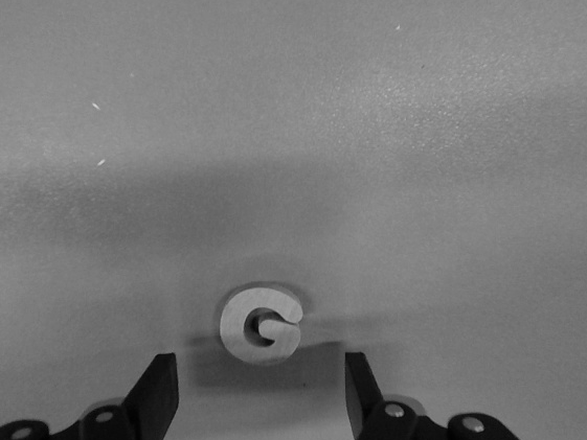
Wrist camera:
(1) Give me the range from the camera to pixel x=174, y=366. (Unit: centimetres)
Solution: roughly 14.8 centimeters
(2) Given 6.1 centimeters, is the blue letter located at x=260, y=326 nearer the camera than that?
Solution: no
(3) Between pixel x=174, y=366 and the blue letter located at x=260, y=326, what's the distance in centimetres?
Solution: roughly 3.5 centimeters
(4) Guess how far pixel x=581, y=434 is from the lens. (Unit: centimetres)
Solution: roughly 17.0 centimeters
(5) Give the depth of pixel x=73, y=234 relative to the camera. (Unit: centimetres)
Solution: roughly 15.2 centimeters
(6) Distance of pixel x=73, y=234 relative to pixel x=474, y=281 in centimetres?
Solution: roughly 15.6 centimeters
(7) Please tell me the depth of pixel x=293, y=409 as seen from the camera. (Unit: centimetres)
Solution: roughly 16.5 centimeters
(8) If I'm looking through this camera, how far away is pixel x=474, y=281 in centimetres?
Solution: roughly 15.9 centimeters
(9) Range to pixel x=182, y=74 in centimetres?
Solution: roughly 14.5 centimeters
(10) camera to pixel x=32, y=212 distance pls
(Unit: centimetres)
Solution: roughly 15.1 centimeters
